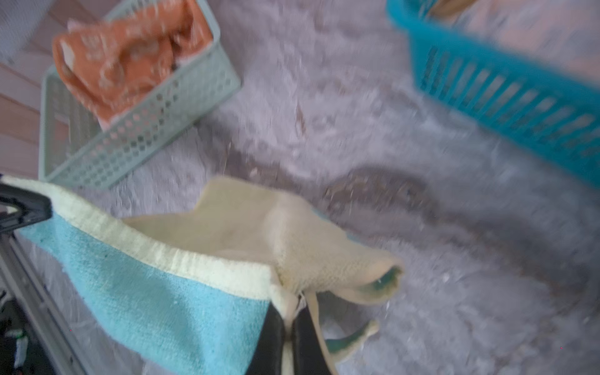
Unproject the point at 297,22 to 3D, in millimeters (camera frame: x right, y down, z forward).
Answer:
(20, -248, 343)

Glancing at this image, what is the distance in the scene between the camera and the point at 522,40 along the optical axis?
229mm

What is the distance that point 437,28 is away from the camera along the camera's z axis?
155mm

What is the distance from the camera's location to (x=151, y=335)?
0.395 ft

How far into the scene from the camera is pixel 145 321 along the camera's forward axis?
12.2cm

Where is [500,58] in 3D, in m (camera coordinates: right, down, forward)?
(0.141, -0.077, 0.137)

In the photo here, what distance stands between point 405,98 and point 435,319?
0.221m

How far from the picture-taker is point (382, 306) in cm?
20.6

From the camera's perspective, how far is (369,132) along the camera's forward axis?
0.256 meters

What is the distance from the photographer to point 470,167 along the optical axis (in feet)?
0.701

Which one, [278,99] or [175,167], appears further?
[175,167]

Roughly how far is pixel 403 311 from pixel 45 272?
22.54 inches

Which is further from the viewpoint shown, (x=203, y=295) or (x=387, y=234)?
(x=387, y=234)

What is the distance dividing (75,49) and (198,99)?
0.230 metres

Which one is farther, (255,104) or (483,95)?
(255,104)

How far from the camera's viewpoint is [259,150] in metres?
0.300

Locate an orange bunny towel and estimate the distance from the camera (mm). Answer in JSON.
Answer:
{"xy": [124, 61], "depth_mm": 360}

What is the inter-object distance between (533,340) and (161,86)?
1.464ft
